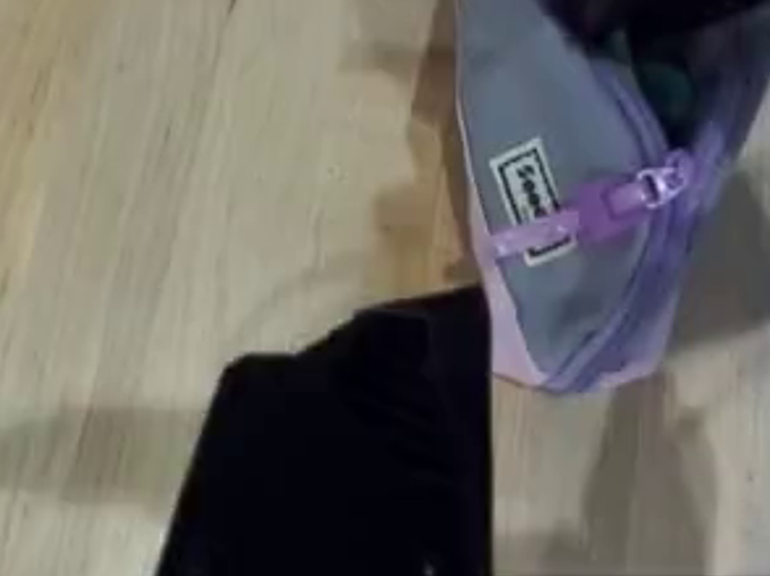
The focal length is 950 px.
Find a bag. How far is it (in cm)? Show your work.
Location: (590, 200)
Edge pixels: (455, 76), (767, 88)
Apparent span = √((767 - 455)² + (88 - 76)²) = 312 px
Physical span ≈ 10.9 cm
Distance = focal length · physical span / apparent span = 950 · 10.9 / 312 = 33.2 cm
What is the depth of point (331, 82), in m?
0.37
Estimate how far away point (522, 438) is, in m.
0.35
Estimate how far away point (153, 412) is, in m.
0.33
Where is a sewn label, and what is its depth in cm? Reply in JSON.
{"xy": [522, 168], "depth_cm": 32.4}
